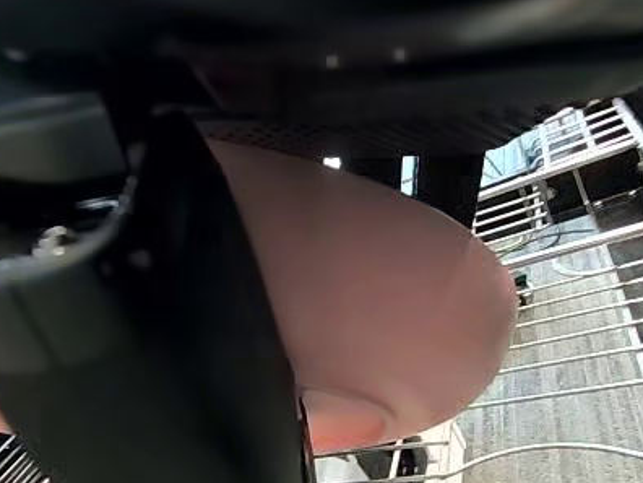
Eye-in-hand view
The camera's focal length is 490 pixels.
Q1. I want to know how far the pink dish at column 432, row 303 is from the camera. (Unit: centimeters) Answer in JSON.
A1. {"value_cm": 9}

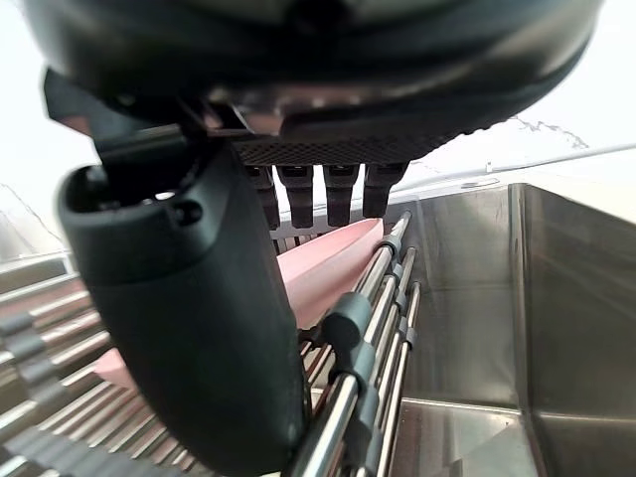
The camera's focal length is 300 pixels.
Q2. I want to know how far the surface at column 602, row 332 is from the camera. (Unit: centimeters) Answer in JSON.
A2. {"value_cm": 15}

